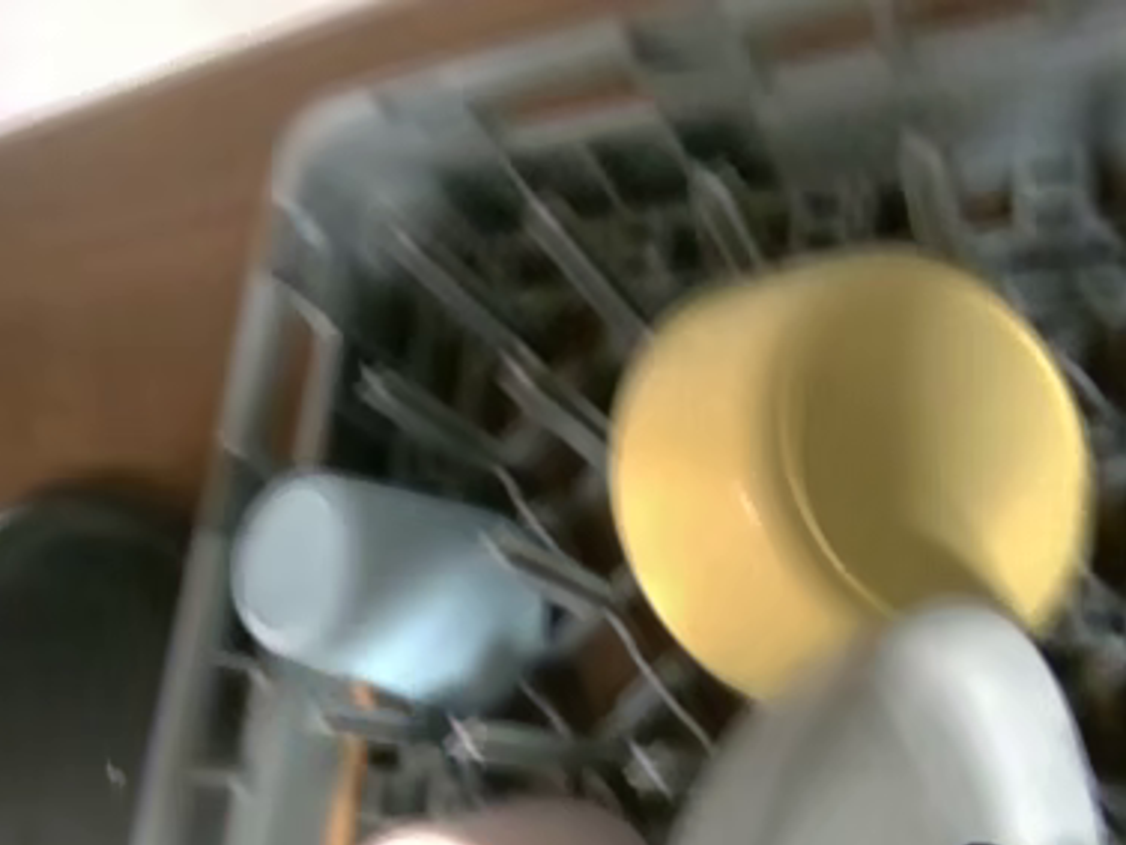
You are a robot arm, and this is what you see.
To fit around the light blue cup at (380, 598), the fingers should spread 6.0 centimeters.
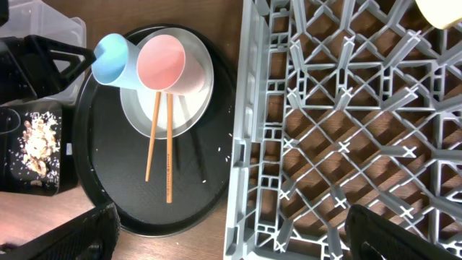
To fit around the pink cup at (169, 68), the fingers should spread 8.9 centimeters.
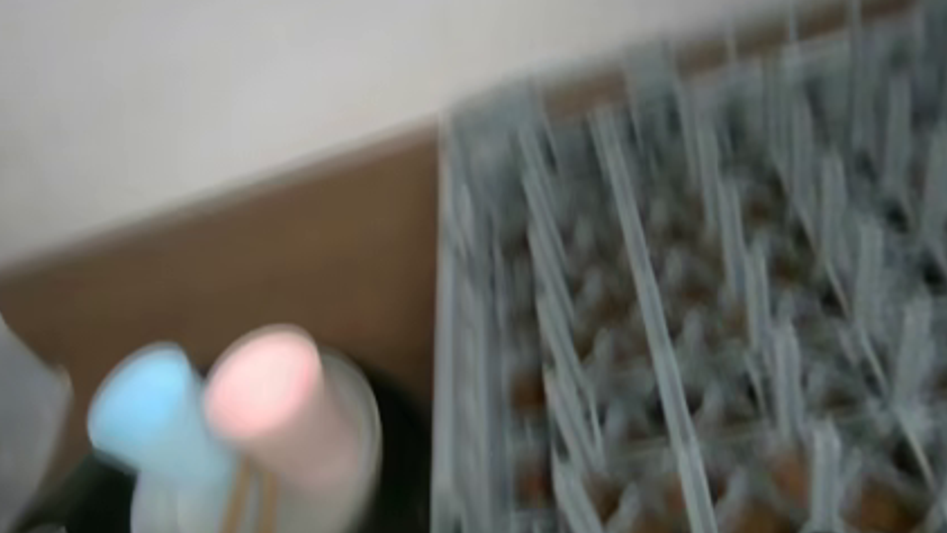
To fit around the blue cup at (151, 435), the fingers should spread 6.3 centimeters.
